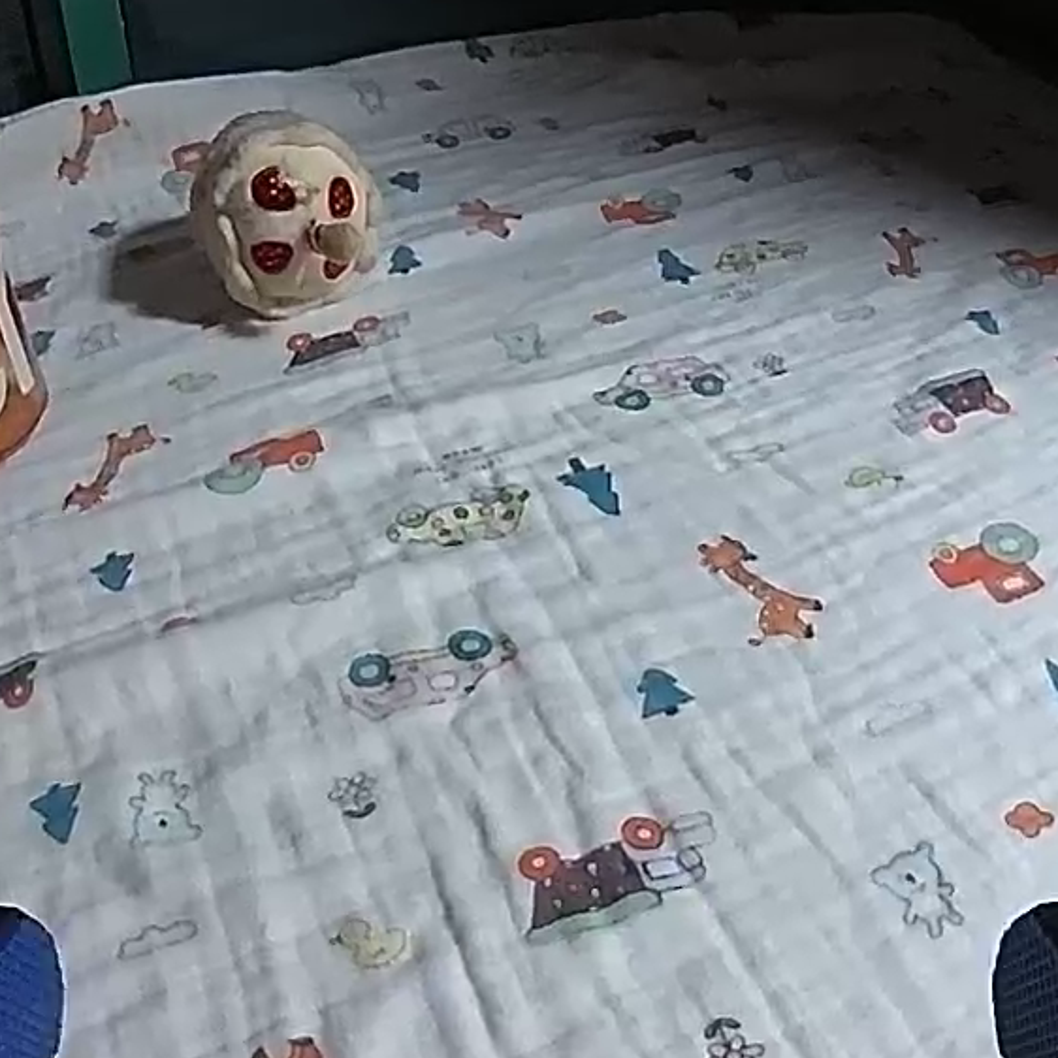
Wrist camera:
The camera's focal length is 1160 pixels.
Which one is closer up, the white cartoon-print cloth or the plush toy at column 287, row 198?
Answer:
The white cartoon-print cloth
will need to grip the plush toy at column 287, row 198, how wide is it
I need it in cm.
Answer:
Roughly 8 centimetres
